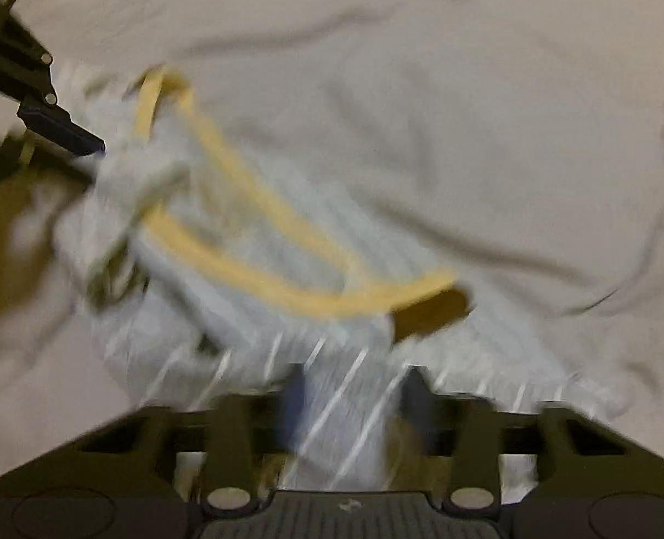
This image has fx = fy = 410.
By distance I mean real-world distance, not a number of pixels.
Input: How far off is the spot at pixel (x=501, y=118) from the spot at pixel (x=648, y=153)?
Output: 0.145 m
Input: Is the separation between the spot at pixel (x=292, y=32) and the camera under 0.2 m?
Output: no
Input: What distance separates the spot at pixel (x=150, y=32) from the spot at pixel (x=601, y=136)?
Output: 0.403 m
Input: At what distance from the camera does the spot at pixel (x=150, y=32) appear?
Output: 0.303 m
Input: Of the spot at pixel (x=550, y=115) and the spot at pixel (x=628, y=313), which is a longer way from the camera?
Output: the spot at pixel (x=550, y=115)
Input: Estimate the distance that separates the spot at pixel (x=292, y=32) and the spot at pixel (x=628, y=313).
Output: 0.334 m
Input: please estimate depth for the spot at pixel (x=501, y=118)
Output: 0.281 m
